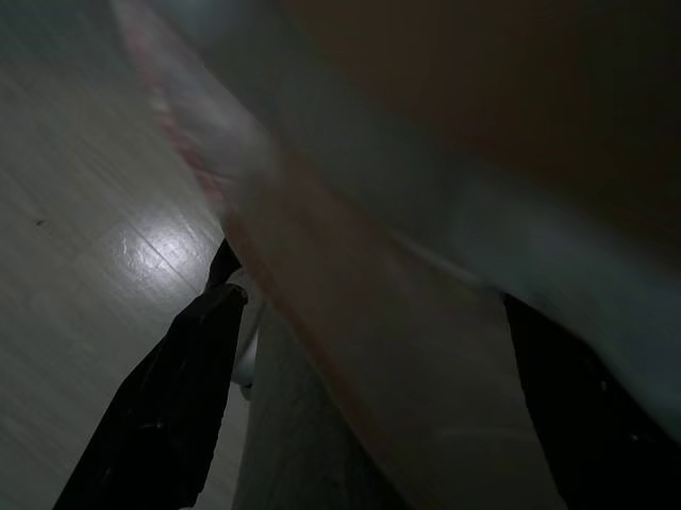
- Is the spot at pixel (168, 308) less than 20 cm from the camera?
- No
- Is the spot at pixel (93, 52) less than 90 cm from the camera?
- Yes
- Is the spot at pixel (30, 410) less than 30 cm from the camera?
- No
